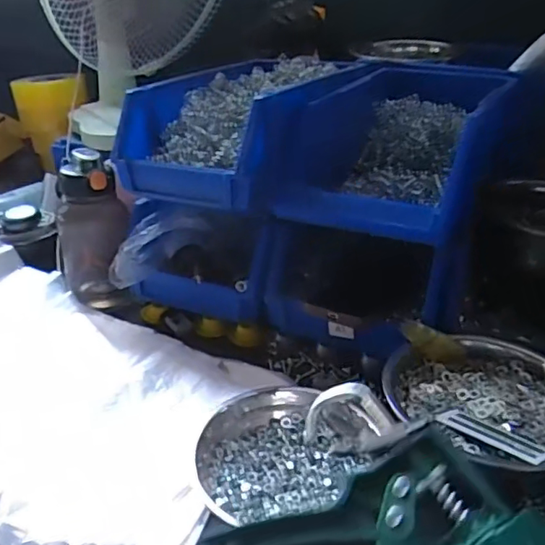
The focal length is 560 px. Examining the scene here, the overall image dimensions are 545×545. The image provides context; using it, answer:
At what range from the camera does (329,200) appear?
2.115 feet

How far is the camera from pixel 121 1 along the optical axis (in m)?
1.01

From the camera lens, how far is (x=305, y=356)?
0.69m

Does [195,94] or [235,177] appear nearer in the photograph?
[235,177]

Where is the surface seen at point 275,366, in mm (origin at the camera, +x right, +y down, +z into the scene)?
(4, 113, 673)

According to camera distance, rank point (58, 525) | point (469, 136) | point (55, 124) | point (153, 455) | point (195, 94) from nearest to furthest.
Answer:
point (58, 525)
point (153, 455)
point (469, 136)
point (195, 94)
point (55, 124)

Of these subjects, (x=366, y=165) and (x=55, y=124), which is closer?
(x=366, y=165)

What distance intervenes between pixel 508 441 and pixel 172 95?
0.57m

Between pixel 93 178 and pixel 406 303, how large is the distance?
418mm

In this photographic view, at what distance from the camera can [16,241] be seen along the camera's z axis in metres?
0.89

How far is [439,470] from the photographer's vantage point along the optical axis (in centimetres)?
32.7

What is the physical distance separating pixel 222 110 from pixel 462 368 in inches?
16.84

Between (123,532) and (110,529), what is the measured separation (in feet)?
0.04

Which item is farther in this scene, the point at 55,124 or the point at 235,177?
the point at 55,124

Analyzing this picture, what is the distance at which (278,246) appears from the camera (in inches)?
26.54

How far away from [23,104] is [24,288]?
53.4 cm

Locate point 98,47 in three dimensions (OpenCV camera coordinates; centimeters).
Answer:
(-32.4, -42.0, 104.7)

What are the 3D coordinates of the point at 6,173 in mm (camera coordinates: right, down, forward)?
(-593, -220, 1254)

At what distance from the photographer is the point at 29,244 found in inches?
35.63

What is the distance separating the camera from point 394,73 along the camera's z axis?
2.667ft

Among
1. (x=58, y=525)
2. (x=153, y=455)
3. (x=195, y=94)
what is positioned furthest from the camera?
(x=195, y=94)

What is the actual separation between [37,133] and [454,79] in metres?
0.84

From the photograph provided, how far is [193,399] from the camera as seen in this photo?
2.018 ft
